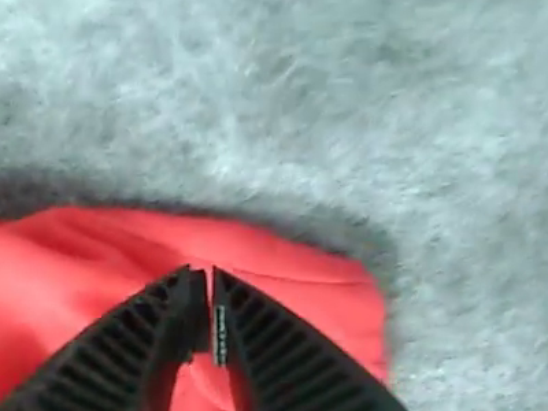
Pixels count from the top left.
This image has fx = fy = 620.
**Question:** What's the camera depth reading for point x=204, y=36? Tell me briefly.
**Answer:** Estimated at 0.198 metres.

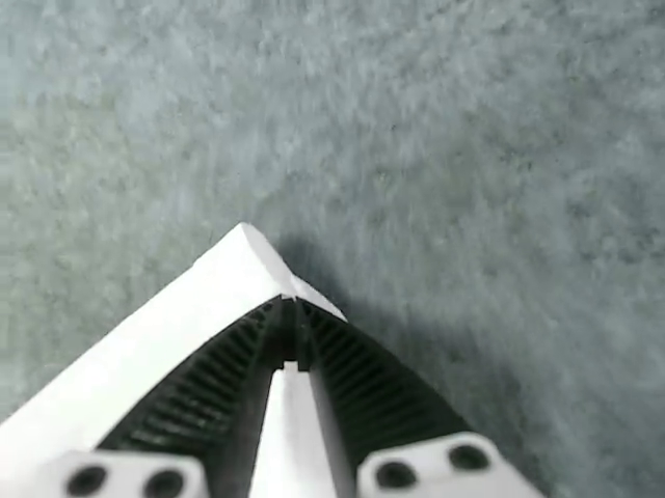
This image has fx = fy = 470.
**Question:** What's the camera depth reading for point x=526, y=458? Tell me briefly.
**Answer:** Estimated at 0.140 metres.

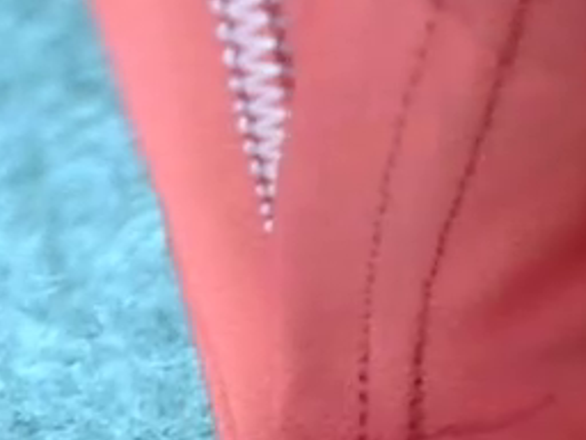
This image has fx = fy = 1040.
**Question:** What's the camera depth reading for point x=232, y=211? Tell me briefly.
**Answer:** Estimated at 0.114 metres.

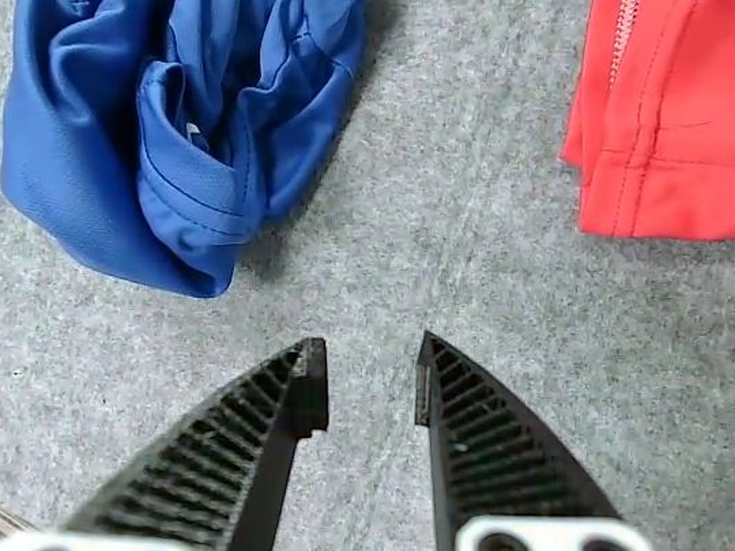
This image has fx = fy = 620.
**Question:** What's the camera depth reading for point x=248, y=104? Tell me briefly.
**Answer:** Estimated at 0.243 metres.

